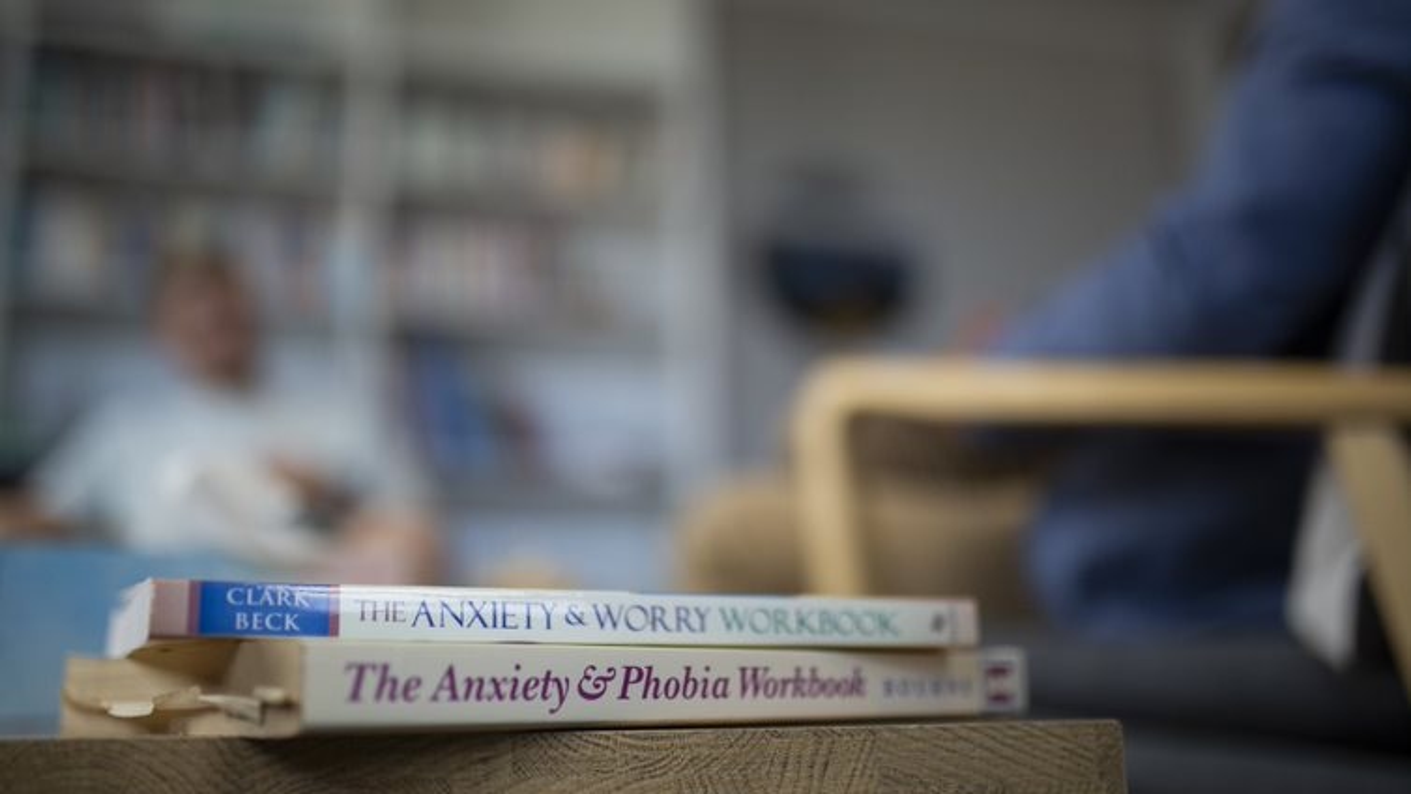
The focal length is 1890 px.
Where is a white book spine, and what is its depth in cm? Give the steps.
Pixel: (528, 618)
Endpoints: (116, 611), (977, 626)
Size in pixels = √((977 - 116)² + (626 - 611)²) = 861 px
Physical size ≈ 28.5 cm
Depth = focal length × physical size / size in pixels = 1890 × 28.5 / 861 = 62.6 cm
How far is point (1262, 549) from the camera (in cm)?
84.1
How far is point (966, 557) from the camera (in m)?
0.916
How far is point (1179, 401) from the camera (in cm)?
78.7
